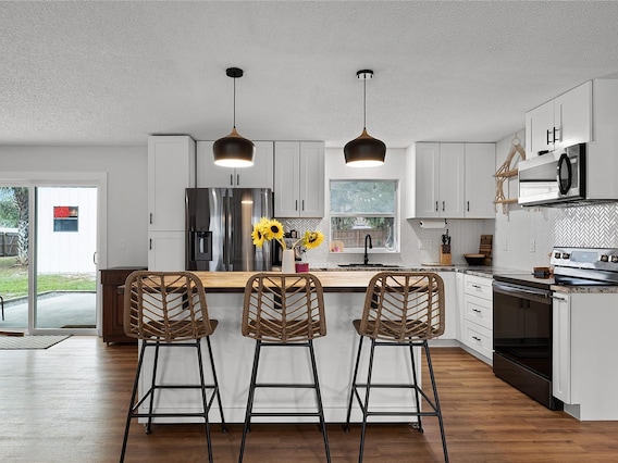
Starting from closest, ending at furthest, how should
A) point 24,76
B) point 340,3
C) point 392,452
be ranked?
point 340,3
point 392,452
point 24,76

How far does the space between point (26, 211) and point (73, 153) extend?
3.19 ft

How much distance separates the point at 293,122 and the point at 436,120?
4.51 ft

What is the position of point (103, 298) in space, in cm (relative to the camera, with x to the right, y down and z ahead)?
(-235, 77, 500)

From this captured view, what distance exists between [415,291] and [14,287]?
17.6 feet

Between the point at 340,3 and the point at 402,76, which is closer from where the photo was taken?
the point at 340,3

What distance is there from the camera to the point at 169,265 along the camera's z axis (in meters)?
4.85

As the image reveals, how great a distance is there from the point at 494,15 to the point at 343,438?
98.7 inches

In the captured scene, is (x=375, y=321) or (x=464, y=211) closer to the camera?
(x=375, y=321)

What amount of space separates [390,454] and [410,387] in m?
0.40

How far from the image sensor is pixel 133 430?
2797 millimetres

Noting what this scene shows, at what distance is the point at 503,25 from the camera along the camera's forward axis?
2.36m

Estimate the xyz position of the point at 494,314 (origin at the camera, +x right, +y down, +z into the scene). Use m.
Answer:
(1.65, 0.74, 3.99)

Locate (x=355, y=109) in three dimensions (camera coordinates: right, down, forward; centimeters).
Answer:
(40, -106, 385)

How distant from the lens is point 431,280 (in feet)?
8.05

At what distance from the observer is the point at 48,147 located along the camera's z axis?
17.8 ft

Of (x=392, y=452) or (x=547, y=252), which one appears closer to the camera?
(x=392, y=452)

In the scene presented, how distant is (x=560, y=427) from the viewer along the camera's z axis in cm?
294

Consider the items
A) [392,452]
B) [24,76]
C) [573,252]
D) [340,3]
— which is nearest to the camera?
[340,3]

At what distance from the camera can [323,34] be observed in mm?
2432

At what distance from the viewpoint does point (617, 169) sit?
3219mm

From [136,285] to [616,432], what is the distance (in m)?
3.11

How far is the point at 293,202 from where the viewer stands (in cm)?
519
